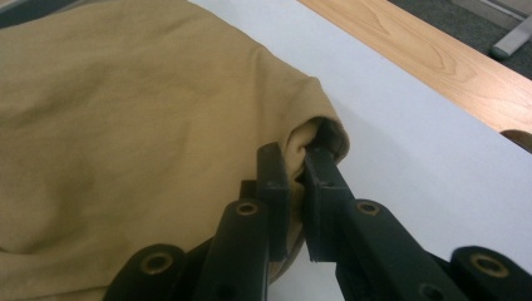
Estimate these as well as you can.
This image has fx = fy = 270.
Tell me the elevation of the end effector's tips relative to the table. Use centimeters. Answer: The drop is 10.5 cm.
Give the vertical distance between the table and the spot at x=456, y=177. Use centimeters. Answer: It's 0.0 cm up.
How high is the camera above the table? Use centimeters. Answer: It's 20.9 cm up.
